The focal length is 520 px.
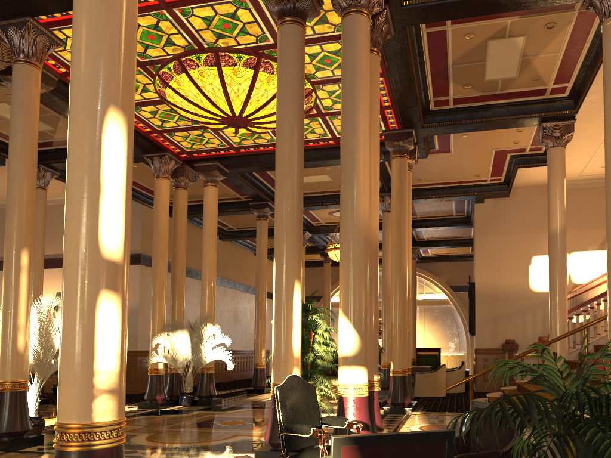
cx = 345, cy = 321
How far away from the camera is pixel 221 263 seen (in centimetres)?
2165

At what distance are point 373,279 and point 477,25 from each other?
4.33 m

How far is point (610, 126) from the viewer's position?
20.9 ft

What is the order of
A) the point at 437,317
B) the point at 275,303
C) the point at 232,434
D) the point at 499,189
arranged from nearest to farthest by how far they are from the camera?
the point at 275,303 < the point at 232,434 < the point at 499,189 < the point at 437,317

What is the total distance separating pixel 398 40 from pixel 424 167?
6422mm

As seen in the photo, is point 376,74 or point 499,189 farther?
point 499,189

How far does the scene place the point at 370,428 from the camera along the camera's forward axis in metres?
6.03

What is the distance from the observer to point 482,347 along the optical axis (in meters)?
16.1

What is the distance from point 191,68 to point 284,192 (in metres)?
3.94

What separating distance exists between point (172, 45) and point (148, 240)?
362 inches

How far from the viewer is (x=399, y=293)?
10.7 meters

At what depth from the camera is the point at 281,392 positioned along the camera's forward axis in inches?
177

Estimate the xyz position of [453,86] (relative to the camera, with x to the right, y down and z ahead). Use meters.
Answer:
(1.92, -4.37, 9.64)

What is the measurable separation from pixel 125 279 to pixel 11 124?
5.94 meters

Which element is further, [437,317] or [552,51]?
[437,317]

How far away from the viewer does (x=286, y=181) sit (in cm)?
627

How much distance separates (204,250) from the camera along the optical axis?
12631mm

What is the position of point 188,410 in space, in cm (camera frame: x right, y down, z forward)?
(-343, 196, 1140)

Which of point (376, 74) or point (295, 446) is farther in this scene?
point (376, 74)

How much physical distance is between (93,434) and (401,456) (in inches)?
65.9

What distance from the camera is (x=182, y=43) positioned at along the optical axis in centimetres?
823

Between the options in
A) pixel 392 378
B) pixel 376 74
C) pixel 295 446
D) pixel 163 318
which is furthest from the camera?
pixel 163 318

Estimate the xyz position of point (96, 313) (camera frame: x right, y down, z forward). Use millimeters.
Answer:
(-1373, -44, 2855)
